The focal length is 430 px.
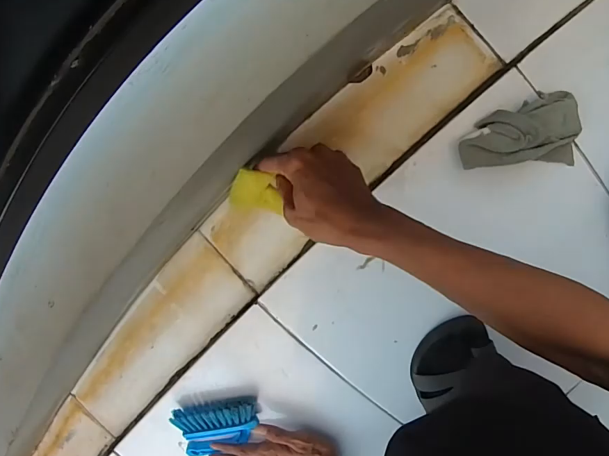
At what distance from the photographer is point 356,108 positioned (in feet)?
1.519

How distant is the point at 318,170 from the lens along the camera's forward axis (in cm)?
36.3

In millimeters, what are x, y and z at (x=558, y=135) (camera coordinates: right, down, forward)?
(256, -96, 376)

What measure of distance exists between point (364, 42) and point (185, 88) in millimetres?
261

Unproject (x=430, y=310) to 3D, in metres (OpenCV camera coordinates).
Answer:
(0.142, 0.097, 0.471)

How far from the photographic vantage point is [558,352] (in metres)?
0.279

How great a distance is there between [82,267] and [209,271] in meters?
0.232

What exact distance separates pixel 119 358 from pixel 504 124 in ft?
1.948

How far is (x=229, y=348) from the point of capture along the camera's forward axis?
52.3 centimetres

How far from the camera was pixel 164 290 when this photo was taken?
535 mm

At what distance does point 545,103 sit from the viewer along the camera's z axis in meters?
0.384

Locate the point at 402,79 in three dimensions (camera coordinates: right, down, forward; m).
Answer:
(0.103, -0.165, 0.449)

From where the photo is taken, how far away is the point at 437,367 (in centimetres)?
45.7

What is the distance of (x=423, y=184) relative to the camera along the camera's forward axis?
43.3cm

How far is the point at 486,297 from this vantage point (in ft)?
0.965
